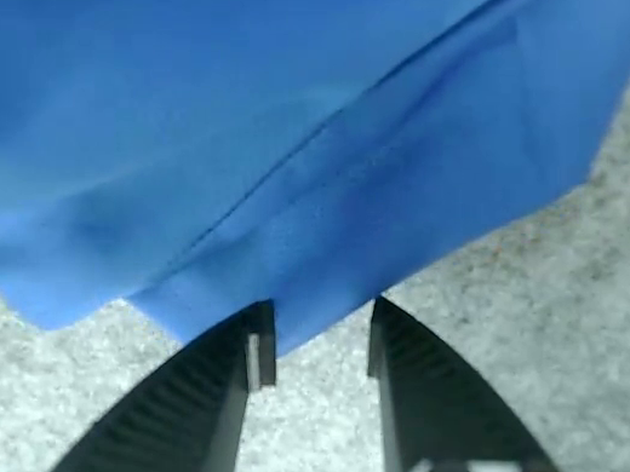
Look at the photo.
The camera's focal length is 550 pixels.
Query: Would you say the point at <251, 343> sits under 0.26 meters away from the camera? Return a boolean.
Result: true
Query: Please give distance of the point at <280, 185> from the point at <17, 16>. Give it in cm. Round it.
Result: Roughly 6 centimeters.
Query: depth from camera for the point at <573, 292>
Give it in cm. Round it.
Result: Close to 15 centimeters.
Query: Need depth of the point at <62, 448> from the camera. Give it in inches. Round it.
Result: Roughly 6 inches.
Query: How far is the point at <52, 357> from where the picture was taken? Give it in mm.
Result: Roughly 145 millimeters from the viewpoint.
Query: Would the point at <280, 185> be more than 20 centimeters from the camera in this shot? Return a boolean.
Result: false
